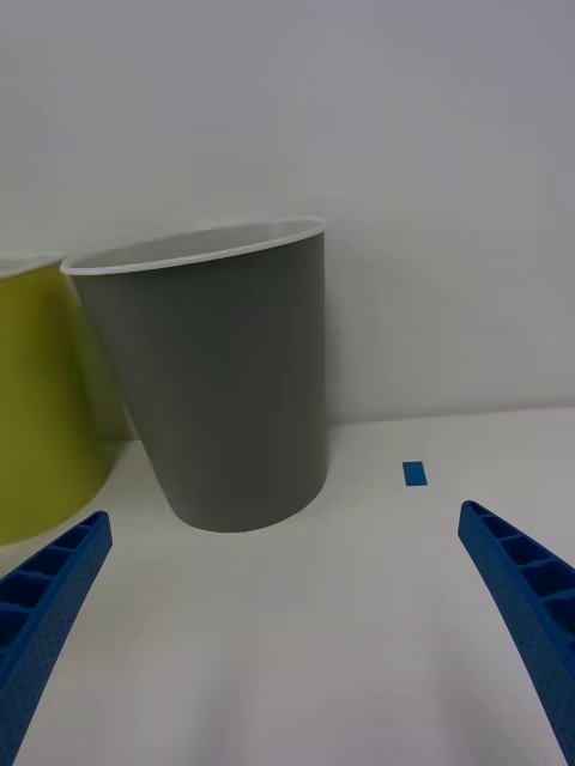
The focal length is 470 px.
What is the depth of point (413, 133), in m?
0.42
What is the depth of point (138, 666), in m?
0.30
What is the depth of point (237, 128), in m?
0.43
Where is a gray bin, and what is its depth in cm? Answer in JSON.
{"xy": [227, 387], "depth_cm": 33.7}
